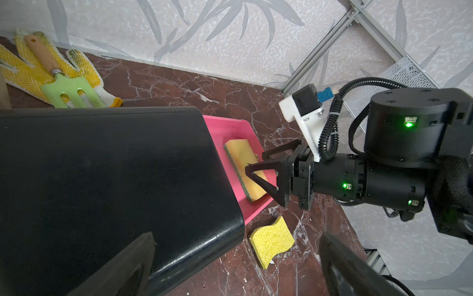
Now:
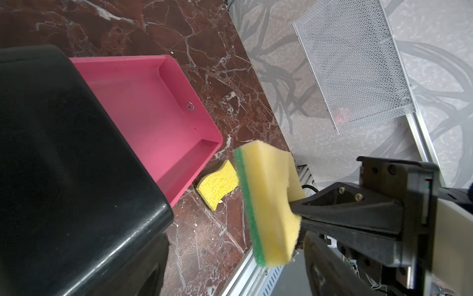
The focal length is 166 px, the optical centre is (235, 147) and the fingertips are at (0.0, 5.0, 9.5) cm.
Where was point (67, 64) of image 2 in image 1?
[200, 115]
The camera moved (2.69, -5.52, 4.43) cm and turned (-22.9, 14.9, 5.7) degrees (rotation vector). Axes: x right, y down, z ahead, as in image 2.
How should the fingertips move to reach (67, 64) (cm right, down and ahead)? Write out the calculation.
In image 1: (200, 115)
Lens distortion: small
With the camera's turn undone = (200, 115) rotated by (22.9, -14.9, -5.7) degrees = (130, 35)
Shift in x = 130 - 67 = 63 px
Pixels from centre = 130 - 235 = -105 px
Depth = (focal length * move right - pixels from centre * move ahead) / shift = (166 * 2.69 - (-105) * 4.43) / 63 = (446.54 - (-465.15)) / 63 = 911.69 / 63 = 14.5 cm
Right of the camera: about -14.7 cm
Down from the camera: about -6.8 cm
From the fingertips = (right, down, depth) - fingertips = (-14.7, -6.8, 14.5) - (0.0, 5.0, 9.5) = (-14.7, -11.8, 5.0) cm
Between the fingers? no
